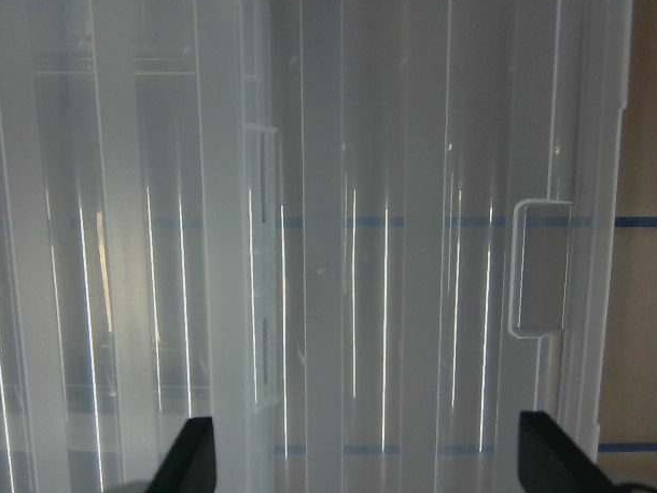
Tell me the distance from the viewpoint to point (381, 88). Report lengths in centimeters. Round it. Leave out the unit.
47

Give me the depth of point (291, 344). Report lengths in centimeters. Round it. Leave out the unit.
51

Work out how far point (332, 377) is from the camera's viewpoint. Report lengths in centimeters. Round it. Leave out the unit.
51

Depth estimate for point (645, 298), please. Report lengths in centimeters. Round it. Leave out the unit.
50

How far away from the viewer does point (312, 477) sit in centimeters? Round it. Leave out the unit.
53

